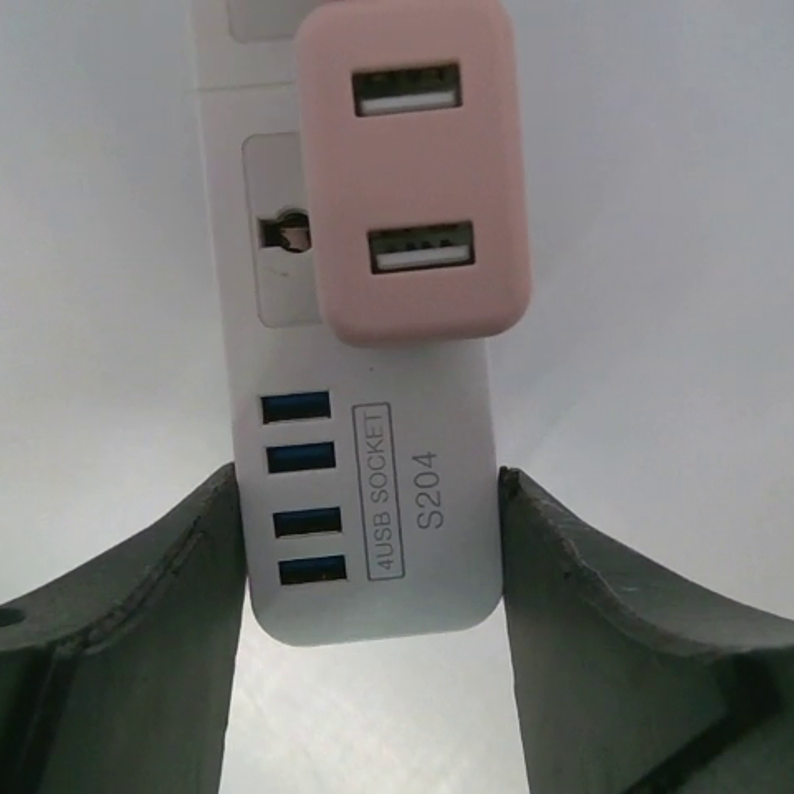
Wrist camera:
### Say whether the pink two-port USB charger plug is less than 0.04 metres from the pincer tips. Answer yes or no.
no

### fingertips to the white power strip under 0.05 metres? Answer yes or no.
yes

